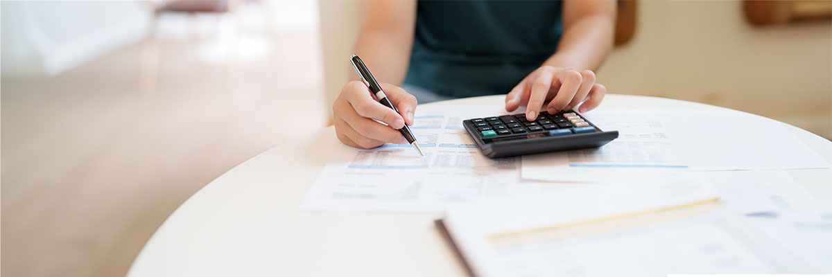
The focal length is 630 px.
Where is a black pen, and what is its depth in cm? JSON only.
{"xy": [381, 96], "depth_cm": 72.3}
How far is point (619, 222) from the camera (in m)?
0.524
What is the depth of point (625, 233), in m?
0.510
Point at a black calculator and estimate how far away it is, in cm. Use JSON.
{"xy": [536, 133], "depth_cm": 67.4}
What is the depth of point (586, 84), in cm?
75.1
